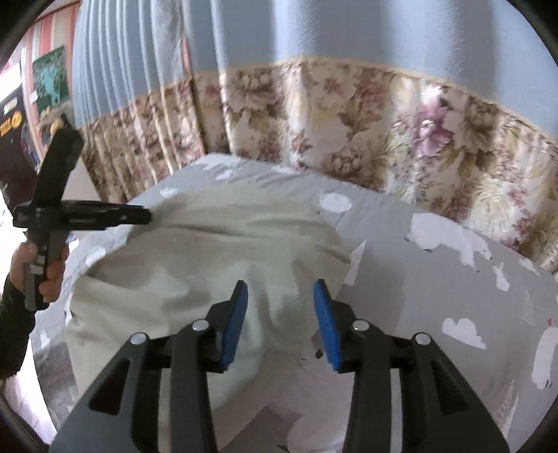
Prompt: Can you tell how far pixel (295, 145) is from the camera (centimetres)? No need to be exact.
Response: 45 cm

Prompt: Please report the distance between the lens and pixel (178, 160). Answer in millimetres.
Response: 691 mm

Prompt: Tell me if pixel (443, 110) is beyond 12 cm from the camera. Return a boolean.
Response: true

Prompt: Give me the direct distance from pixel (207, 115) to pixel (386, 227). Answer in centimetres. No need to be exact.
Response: 58 cm

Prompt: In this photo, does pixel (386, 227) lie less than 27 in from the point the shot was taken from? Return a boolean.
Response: true

